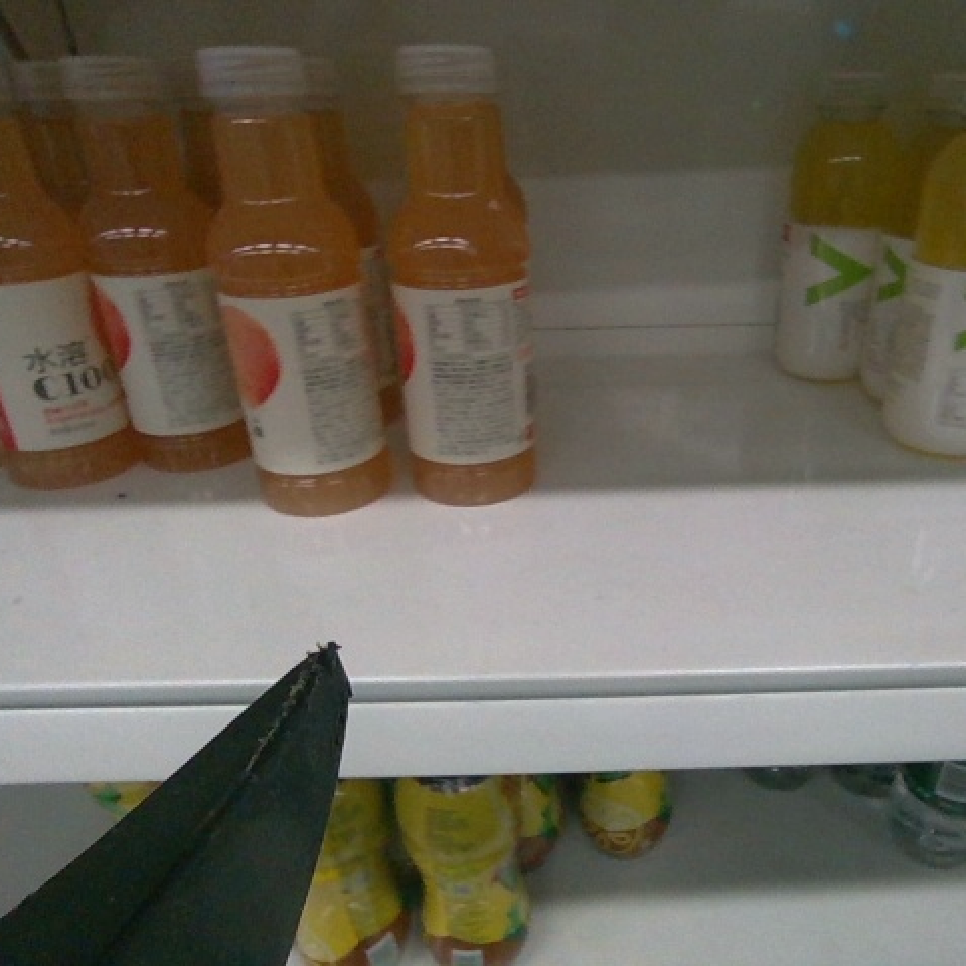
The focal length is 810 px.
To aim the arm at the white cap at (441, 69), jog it seven centimetres to the left and six centimetres up.
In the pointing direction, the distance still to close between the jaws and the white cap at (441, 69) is twenty-nine centimetres.
